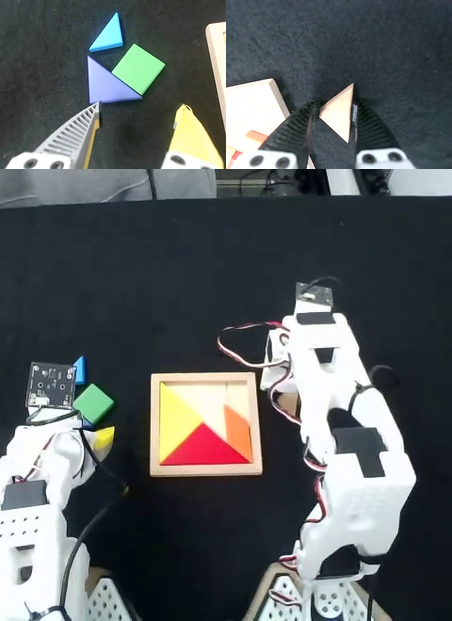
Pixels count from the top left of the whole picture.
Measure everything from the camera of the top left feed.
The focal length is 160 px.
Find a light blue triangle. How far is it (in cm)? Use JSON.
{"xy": [110, 34], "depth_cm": 15.5}
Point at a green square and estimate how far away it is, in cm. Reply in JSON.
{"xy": [138, 68], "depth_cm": 14.0}
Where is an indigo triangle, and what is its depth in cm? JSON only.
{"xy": [104, 86], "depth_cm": 14.2}
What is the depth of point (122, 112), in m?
0.145
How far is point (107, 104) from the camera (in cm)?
14.8
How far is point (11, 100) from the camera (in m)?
0.166
